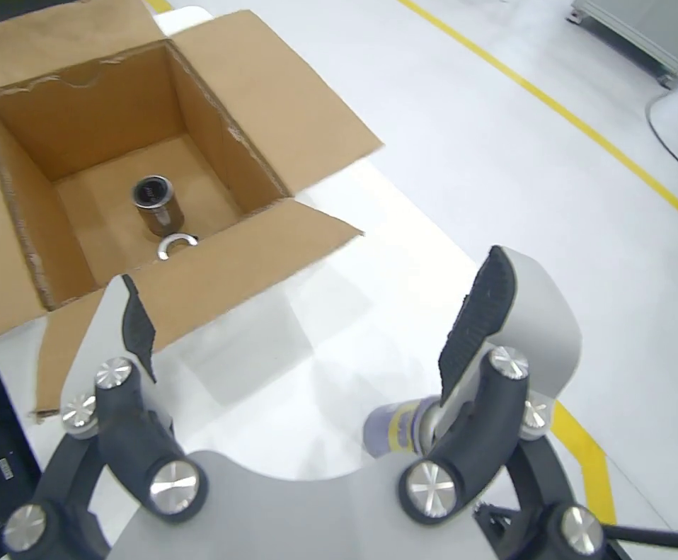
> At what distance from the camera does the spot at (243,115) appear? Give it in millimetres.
356 millimetres
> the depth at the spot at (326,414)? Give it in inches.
16.2 inches
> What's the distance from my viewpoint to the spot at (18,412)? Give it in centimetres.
35.0 centimetres
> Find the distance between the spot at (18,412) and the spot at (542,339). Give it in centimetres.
51.0 centimetres
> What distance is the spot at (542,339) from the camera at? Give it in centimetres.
8.3 centimetres
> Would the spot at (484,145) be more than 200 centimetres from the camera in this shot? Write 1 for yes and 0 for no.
0
